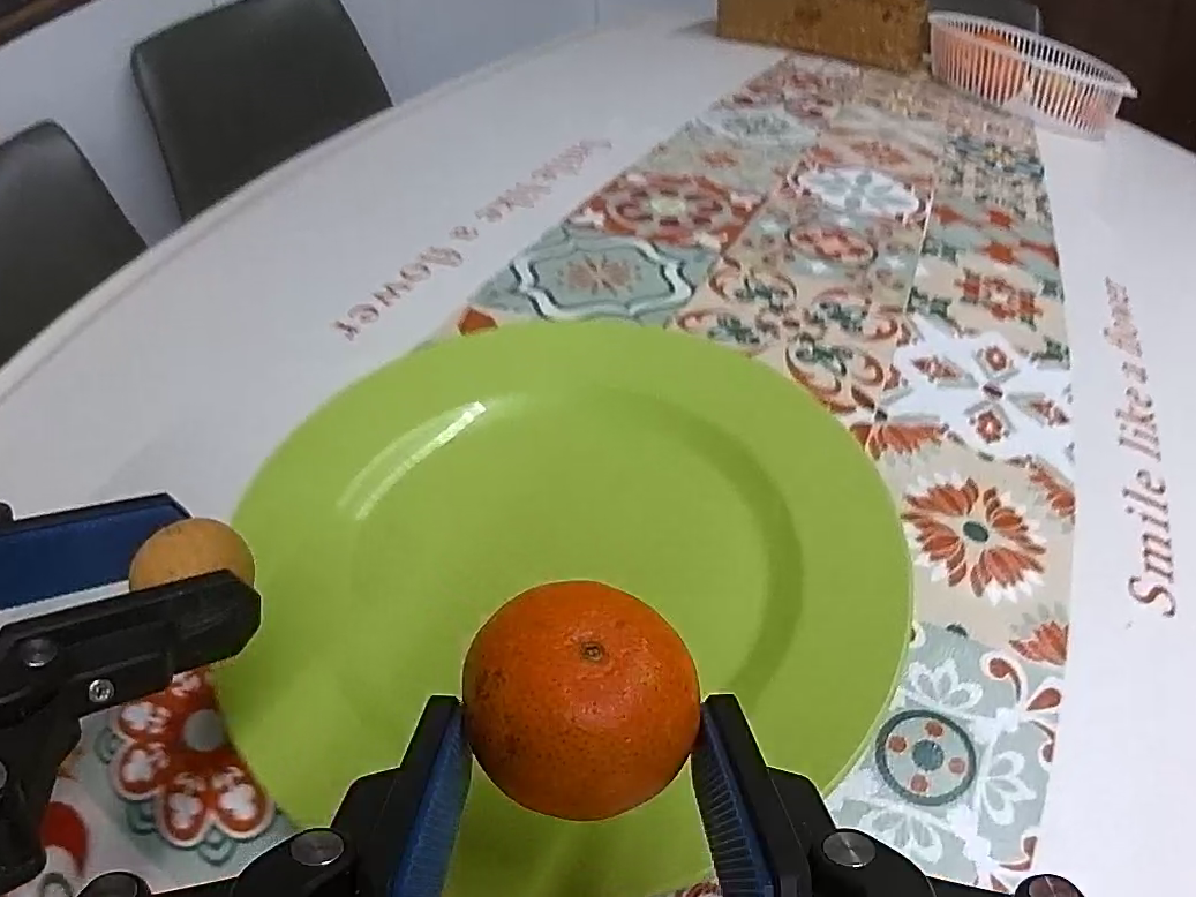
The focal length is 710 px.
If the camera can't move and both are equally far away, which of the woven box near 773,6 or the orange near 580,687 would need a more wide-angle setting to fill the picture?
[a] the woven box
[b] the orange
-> [a] the woven box
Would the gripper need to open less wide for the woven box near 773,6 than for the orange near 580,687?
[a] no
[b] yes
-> [a] no
